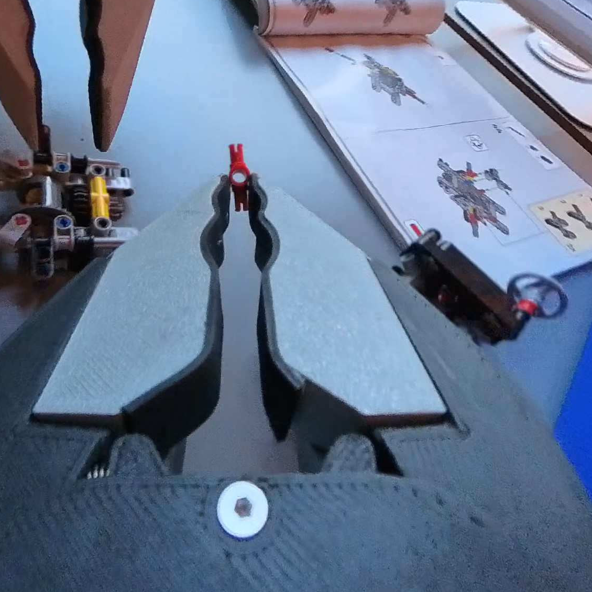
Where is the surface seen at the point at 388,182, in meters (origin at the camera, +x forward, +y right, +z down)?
(0.278, 0.060, -0.076)

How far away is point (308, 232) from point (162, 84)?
220 millimetres

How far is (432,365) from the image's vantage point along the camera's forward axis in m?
0.079

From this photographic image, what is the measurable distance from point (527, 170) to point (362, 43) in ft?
0.566

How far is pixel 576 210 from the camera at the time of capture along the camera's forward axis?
327mm

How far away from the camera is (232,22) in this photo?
319 millimetres

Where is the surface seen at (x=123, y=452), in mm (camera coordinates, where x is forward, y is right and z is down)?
(61, -24, 21)

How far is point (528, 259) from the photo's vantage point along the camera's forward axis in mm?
285

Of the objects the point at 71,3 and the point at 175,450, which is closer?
the point at 175,450

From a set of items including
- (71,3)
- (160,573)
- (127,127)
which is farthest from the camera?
(71,3)

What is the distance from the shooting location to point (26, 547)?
0.160ft

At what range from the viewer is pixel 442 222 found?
0.907ft

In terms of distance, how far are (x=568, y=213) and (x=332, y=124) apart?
0.180m

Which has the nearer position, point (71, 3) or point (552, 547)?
point (552, 547)

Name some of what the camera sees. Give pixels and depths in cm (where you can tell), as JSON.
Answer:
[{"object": "open instruction booklet", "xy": [446, 108], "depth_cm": 34.4}, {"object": "small red pin connector", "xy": [239, 176]}]

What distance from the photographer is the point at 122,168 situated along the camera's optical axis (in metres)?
0.217

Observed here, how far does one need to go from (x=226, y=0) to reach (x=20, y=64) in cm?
28.3

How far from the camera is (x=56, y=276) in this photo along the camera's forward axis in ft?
0.585
